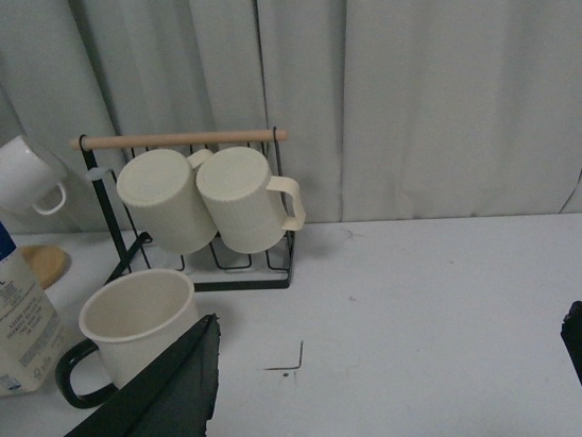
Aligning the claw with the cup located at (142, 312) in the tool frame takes 20 cm to the left and 22 cm down.
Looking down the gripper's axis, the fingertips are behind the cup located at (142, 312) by 24 cm.
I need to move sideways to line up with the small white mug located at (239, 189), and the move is 11 cm to the left.
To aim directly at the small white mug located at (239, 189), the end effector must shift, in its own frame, down.
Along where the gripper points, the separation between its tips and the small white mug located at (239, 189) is 30 cm.
